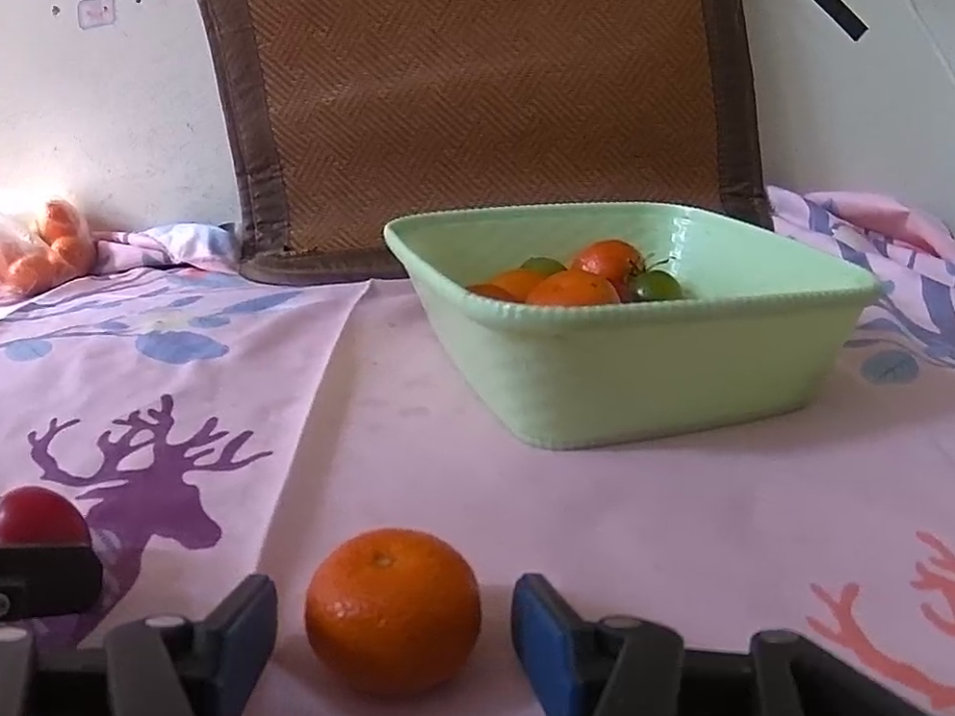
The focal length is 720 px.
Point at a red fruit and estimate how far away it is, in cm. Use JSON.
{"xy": [30, 514], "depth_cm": 17.2}
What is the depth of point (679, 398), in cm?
22.1
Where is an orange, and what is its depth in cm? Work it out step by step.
Pixel: (394, 604)
Edge pixels: (304, 613), (480, 613)
Size in pixels = 480 - 304 = 176 px
Actual size ≈ 3.6 cm
Depth = focal length · actual size / size in pixels = 720 · 3.6 / 176 = 14.7 cm
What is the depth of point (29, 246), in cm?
49.4
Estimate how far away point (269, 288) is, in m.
0.44
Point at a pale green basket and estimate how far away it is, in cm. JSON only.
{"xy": [757, 335], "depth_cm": 20.7}
